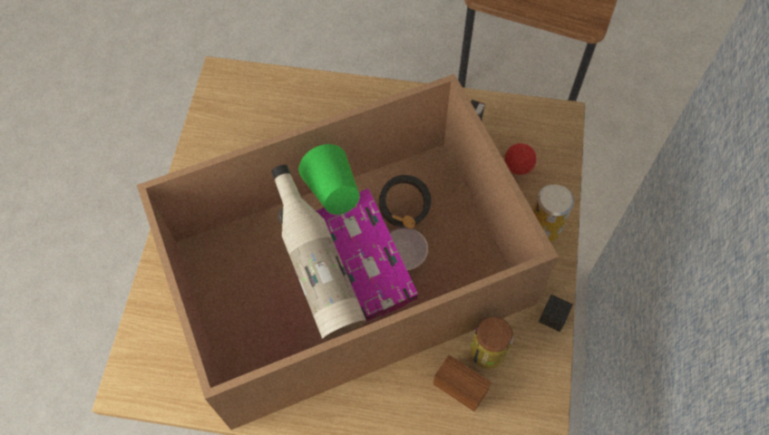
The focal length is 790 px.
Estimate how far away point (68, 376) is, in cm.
235.1
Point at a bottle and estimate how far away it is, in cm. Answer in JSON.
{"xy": [316, 262], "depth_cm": 127.6}
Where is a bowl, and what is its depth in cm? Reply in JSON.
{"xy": [410, 246], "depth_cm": 153.6}
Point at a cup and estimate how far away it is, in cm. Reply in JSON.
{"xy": [330, 178], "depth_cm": 134.8}
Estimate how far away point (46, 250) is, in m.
2.538
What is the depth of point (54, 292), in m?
2.473
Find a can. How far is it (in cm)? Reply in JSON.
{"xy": [553, 209], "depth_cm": 144.1}
